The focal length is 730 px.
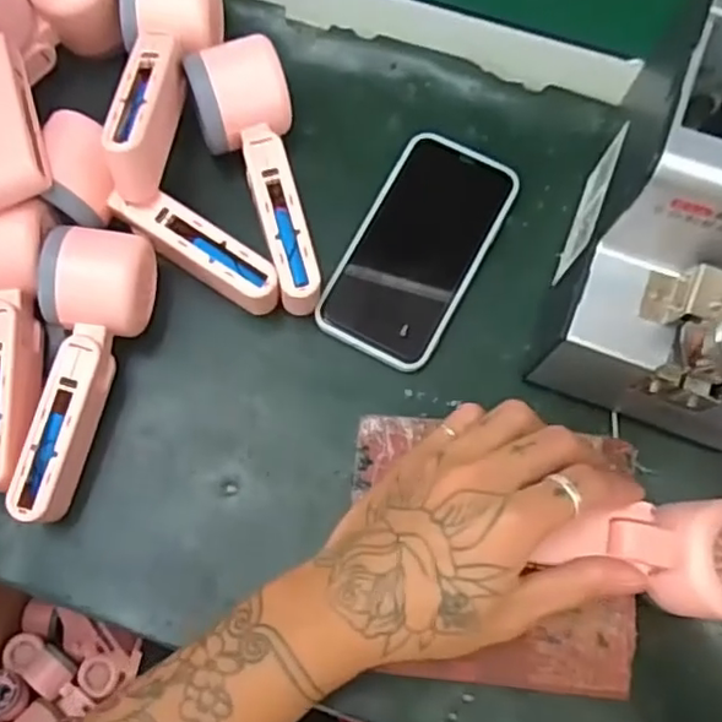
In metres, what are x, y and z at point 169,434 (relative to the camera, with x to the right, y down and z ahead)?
(-0.113, 0.044, 0.419)

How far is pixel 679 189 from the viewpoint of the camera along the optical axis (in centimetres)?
32.7

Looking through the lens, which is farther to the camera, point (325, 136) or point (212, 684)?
point (325, 136)

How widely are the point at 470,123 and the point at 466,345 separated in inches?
5.95

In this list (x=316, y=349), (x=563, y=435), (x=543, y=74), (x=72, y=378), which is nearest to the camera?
(x=563, y=435)

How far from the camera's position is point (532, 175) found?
482mm

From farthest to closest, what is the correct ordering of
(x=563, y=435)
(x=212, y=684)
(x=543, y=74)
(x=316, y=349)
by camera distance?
(x=543, y=74), (x=316, y=349), (x=563, y=435), (x=212, y=684)

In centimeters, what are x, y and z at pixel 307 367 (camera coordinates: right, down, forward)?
(-3.3, 0.5, 43.6)

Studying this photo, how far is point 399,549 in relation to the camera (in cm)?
31.6

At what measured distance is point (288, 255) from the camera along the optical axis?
419mm

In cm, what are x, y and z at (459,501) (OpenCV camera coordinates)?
(4.1, 6.1, 31.3)

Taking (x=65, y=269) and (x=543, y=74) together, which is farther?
(x=543, y=74)

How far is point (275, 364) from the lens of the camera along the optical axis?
0.43 m

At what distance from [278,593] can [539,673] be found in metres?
0.14

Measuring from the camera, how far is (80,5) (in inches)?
17.73

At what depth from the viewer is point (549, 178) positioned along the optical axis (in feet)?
1.57

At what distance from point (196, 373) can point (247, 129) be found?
147mm

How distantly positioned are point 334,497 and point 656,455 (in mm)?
187

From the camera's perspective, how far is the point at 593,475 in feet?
1.08

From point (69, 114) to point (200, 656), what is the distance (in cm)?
31.5

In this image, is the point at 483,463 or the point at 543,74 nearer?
the point at 483,463

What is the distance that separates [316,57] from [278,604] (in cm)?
34.4

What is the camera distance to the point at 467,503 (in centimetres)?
31.2
